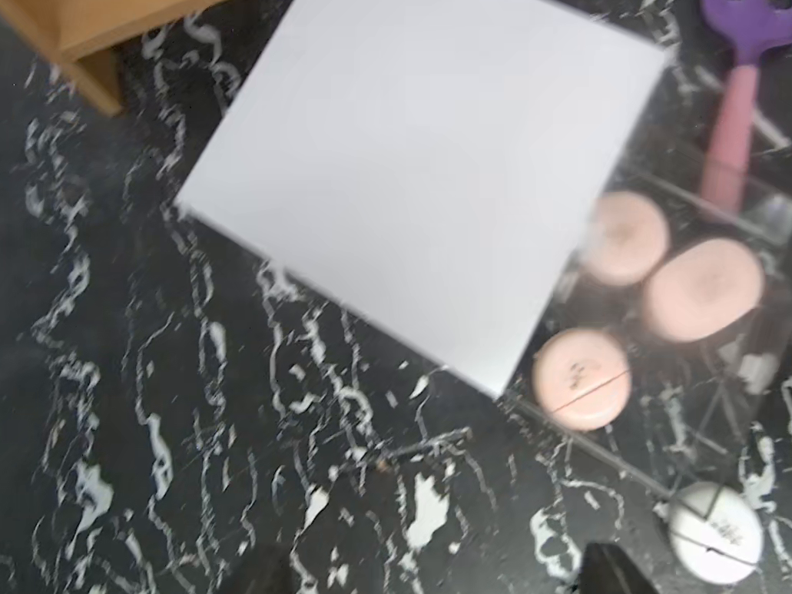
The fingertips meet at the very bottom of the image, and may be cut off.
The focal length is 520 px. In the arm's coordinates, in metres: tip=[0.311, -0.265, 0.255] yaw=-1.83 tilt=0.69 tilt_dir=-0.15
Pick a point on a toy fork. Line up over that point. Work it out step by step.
Toy fork: pixel (759, 26)
Going straight down, the gripper lands at: (473, 448)
Error right in the image: about 0.204 m
Error up in the image: about 0.268 m
Image right, in the arm's axes = (cos(yaw), sin(yaw)) = (cos(-1.83), sin(-1.83)) = (-0.256, -0.967)
Image up, in the arm's axes = (-sin(yaw), cos(yaw)) = (0.967, -0.256)
Move = error right * image right + error up * image up = 0.204 * (-0.256, -0.967) + 0.268 * (0.967, -0.256) = (0.207, -0.266) m
Goal = tip + move = (0.311, -0.265) + (0.207, -0.266) = (0.518, -0.531) m
Distance to move = sqrt(0.207^2 + (-0.266)^2) = 0.337 m
Lined up before moving (within 0.02 m)? 0.337 >= 0.02, so no
